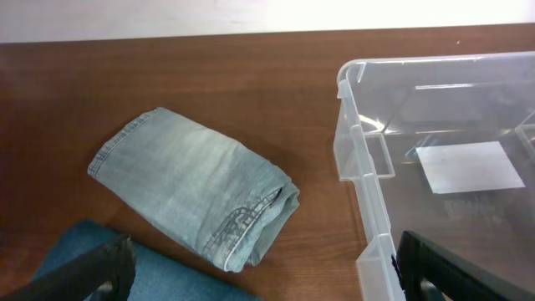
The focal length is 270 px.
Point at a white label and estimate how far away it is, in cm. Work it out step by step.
Position in the image: (468, 165)
Opposite edges: (424, 171), (511, 164)
Size in pixels = sqrt((511 - 424)^2 + (171 - 164)^2) = 87 px
Physical size ≈ 12.5 cm
Depth = focal length * physical size / size in pixels = 270 * 12.5 / 87 = 38.8 cm
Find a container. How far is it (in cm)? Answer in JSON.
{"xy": [366, 181], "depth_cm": 23.1}
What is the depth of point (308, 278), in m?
0.317
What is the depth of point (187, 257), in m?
0.329
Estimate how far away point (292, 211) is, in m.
0.351
